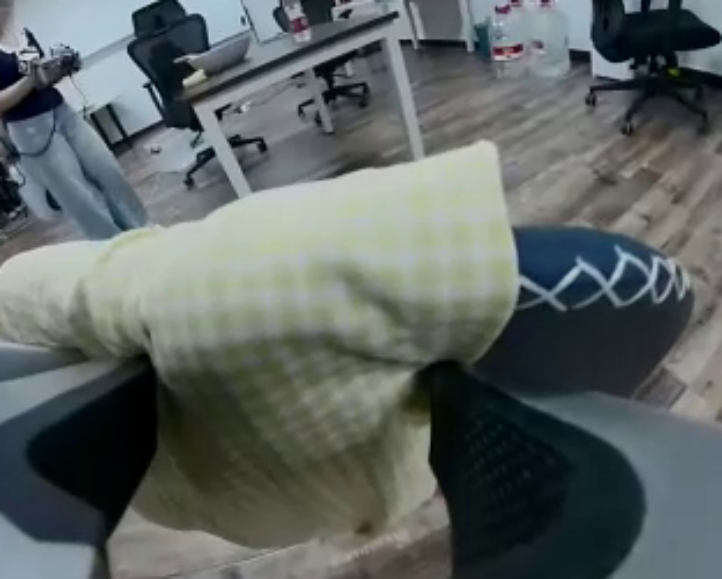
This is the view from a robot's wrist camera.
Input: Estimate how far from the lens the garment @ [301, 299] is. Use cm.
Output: 7.1 cm.
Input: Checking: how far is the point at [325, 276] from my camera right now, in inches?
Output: 2.8 in.
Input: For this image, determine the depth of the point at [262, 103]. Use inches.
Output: 127.9 in.
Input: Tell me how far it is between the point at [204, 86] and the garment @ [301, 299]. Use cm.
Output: 117.9 cm.
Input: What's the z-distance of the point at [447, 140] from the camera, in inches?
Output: 66.9 in.
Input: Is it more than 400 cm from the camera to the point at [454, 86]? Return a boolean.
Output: False
